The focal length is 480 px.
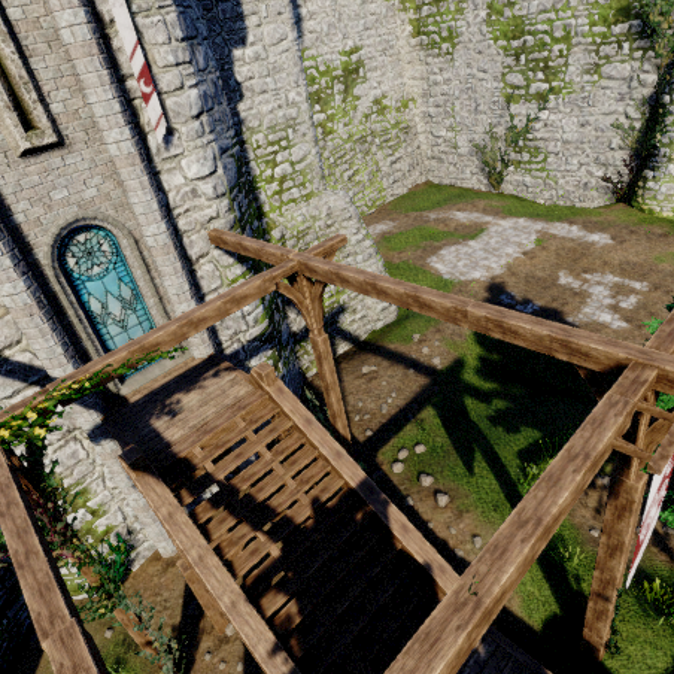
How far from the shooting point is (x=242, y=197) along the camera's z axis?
42.8 ft

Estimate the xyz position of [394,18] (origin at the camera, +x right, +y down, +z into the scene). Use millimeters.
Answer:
(3429, -19174, 28372)

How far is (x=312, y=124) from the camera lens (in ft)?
55.5

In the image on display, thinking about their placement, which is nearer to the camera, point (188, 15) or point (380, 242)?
point (188, 15)

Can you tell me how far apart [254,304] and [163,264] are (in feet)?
10.6

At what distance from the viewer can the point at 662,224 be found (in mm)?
22718

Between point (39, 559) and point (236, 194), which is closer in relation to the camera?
point (39, 559)

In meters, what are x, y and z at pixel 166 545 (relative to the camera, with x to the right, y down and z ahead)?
(-4.62, 5.59, 12.89)

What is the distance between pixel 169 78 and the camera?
993cm

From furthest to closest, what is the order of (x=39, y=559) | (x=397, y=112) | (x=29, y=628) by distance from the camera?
(x=397, y=112) → (x=29, y=628) → (x=39, y=559)

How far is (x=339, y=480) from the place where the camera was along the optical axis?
9375mm

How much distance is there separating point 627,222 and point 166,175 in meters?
21.8

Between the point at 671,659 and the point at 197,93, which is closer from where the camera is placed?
the point at 671,659

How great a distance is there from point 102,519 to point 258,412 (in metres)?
5.61

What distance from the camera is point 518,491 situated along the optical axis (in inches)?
458

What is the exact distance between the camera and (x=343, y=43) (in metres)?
26.4

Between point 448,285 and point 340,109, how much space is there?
13495mm

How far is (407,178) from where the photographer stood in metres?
31.9

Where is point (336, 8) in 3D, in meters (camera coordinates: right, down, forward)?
(-0.06, -17.80, 25.43)

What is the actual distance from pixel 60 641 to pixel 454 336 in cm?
1627

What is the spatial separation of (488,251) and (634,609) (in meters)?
17.1

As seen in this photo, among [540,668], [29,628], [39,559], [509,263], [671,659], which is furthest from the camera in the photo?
[509,263]

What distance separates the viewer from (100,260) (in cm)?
1024
